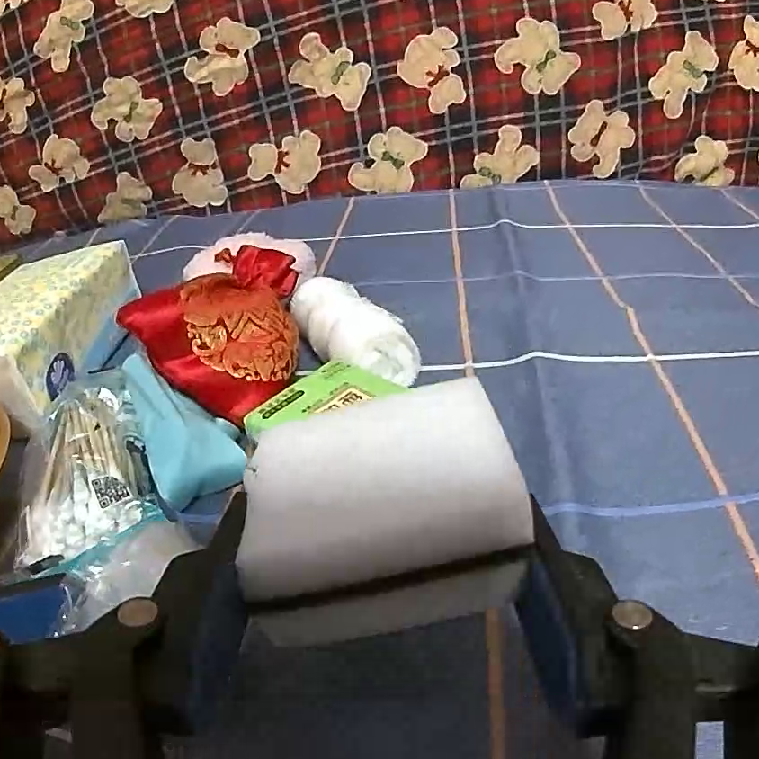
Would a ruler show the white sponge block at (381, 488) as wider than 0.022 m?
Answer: Yes
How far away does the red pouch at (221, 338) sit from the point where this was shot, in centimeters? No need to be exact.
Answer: ~22 cm
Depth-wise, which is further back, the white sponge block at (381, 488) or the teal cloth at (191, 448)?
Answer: The teal cloth
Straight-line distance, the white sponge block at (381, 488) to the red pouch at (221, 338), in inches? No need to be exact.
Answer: ~5 in
